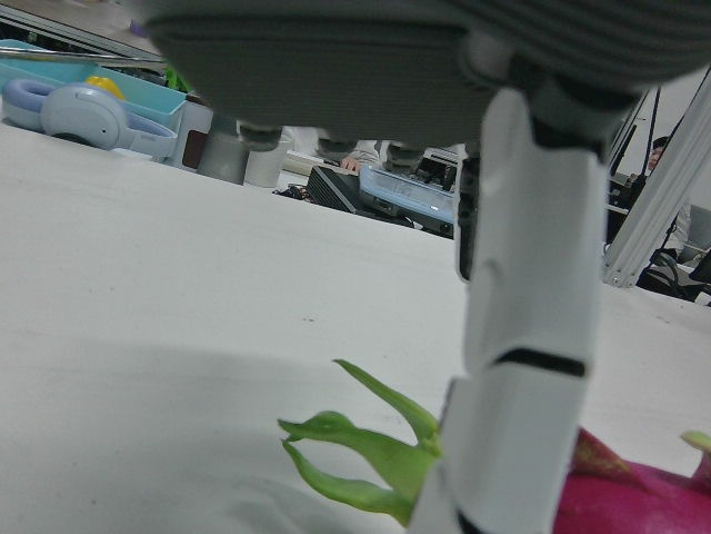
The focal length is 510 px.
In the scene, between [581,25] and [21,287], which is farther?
[21,287]

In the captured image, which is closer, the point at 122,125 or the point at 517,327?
the point at 517,327

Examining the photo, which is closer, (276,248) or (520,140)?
(520,140)

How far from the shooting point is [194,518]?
22.8 cm

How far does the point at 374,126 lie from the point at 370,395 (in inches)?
10.97

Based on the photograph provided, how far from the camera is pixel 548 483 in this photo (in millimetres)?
73

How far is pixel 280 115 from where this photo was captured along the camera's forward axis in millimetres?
99

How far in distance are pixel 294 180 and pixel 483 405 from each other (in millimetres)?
1044

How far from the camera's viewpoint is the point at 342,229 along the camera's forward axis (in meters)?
0.650

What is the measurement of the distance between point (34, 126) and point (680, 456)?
0.767 metres

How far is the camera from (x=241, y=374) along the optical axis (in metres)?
0.329

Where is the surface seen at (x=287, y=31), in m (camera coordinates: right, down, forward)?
(-0.011, -0.036, 0.079)

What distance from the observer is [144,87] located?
945 mm

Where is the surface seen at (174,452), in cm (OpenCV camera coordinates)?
(-9.1, 9.4, 25.7)

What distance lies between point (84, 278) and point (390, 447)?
0.938ft

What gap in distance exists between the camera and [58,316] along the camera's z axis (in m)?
0.319

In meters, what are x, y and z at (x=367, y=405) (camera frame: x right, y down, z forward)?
(0.006, 0.094, 0.344)

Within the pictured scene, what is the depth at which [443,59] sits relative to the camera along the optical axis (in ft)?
0.270

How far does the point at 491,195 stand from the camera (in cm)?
8.0

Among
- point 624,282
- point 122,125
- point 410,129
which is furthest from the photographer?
point 624,282

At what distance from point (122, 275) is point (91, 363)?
107 millimetres

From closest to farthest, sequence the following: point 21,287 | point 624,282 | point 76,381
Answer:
point 76,381 → point 21,287 → point 624,282

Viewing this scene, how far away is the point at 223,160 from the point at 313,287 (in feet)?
1.455
